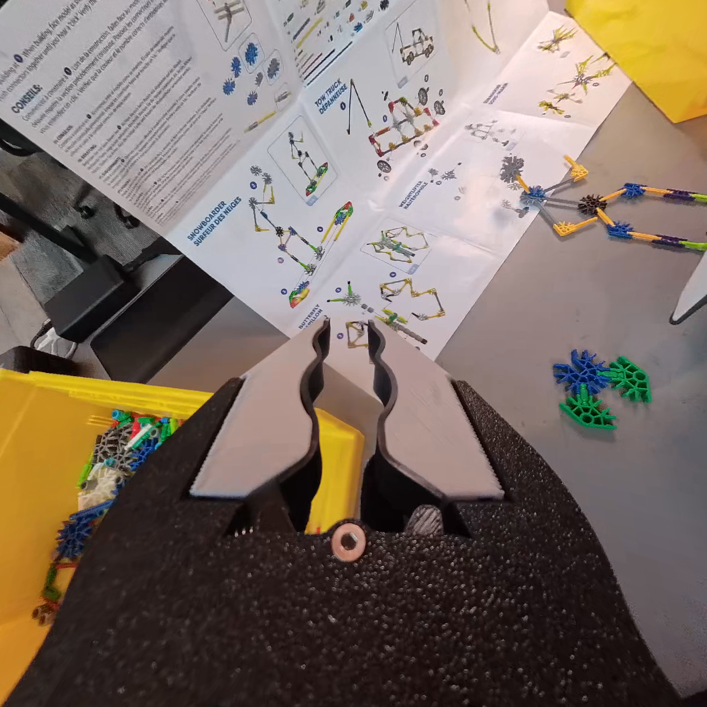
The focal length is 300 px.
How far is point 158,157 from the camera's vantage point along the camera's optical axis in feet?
0.754

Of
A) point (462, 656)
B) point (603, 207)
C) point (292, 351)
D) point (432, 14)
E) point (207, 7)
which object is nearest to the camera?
point (462, 656)

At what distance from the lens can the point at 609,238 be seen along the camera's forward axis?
27.8cm

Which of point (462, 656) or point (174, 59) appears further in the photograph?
point (174, 59)

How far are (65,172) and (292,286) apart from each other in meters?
2.663

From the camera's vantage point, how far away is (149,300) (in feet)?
1.254

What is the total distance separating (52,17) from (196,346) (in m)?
0.250

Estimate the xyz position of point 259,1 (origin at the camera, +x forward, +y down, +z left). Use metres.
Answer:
(0.221, -0.261, 0.070)

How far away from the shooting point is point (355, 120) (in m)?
0.327

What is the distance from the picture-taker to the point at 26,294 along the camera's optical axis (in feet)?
5.259

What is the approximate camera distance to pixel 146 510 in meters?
0.060

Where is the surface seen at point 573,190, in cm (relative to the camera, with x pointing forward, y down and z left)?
(30.5, -16.7, -22.5)

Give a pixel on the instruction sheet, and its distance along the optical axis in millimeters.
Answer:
(344,151), 334 millimeters

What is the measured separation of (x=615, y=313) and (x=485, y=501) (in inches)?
11.05

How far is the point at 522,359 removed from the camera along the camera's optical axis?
258mm

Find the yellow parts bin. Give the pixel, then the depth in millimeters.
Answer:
(44, 440), 270 millimeters

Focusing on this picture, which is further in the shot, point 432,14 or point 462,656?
point 432,14

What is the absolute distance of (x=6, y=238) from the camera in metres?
1.735

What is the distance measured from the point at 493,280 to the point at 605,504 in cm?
19.9
